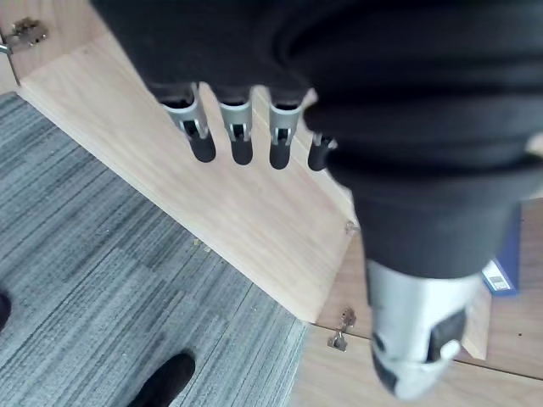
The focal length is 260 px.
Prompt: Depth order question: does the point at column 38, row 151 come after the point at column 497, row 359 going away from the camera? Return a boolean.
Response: true

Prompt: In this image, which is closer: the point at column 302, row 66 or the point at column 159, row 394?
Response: When the point at column 302, row 66 and the point at column 159, row 394 are compared by distance to the camera, the closer is the point at column 302, row 66.

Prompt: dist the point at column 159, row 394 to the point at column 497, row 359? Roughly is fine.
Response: The straight-line distance between the point at column 159, row 394 and the point at column 497, row 359 is 60 centimeters.

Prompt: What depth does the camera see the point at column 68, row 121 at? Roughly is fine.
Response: The scene depth at the point at column 68, row 121 is 45 centimeters.

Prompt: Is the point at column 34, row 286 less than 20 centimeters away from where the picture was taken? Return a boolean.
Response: false

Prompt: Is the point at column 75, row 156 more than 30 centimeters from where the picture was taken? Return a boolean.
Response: true

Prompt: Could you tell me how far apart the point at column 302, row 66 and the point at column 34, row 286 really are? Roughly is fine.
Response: In the real scene, the point at column 302, row 66 and the point at column 34, row 286 are separated by 60 centimeters, point to point.

